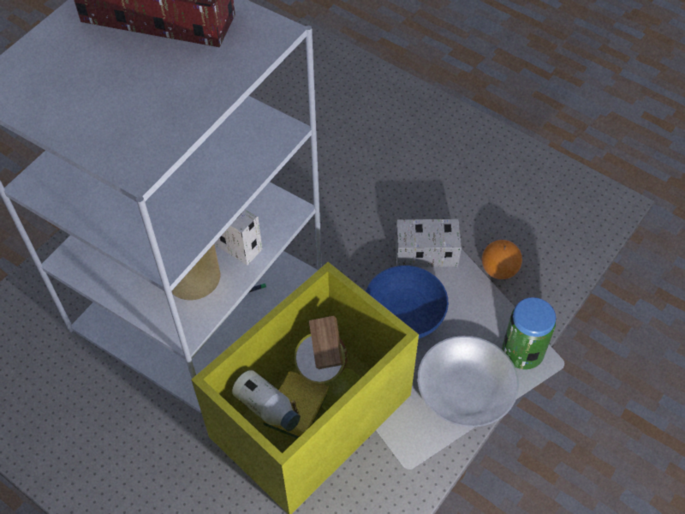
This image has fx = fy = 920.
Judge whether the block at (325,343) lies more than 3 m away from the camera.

No

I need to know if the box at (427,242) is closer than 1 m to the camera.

No

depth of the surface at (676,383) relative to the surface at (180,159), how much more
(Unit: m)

About 1.42 m

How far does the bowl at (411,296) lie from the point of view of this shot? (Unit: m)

About 1.75 m

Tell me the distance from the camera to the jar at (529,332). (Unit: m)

About 1.56 m

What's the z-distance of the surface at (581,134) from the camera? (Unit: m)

About 3.08 m

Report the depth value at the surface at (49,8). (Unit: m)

About 3.44 m

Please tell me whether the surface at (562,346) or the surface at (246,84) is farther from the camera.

The surface at (562,346)

